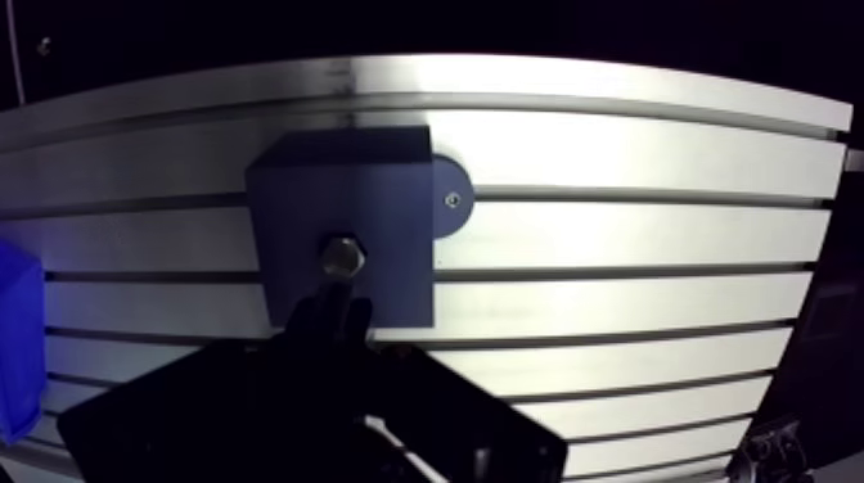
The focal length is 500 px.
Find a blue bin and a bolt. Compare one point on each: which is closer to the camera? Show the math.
Blue bin: at (22, 278), depth ≈ 25.4 cm
Bolt: at (343, 257), depth ≈ 19.3 cm
Depths: 19.3 < 25.4
Closer: bolt
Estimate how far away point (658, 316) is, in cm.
29.9
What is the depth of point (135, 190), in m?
0.26
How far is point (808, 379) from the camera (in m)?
1.63
